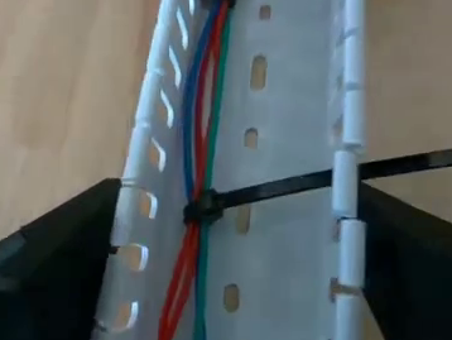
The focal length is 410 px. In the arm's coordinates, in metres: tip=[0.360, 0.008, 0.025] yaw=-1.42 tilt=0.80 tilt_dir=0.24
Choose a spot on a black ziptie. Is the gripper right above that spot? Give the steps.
Black ziptie: at (196, 209)
Going straight down, the gripper lands at: (231, 214)
Offset right in the picture ≈ -0.011 m
Offset up in the picture ≈ 0.002 m
Picture right, in the arm's axes = (cos(yaw), sin(yaw)) = (cos(-1.42), sin(-1.42)) = (0.150, -0.989)
Picture up, in the arm's axes = (-sin(yaw), cos(yaw)) = (0.989, 0.150)
Move = offset right × picture right + offset up × picture up = -0.011 × (0.150, -0.989) + 0.002 × (0.989, 0.150) = (0.000, 0.011) m
Goal = tip + move = (0.360, 0.008) + (0.000, 0.011) = (0.360, 0.019) m
Distance to move = √(0.000² + 0.011²) = 0.011 m
Lined up (within 0.02 m)? 0.011 < 0.02, so yes
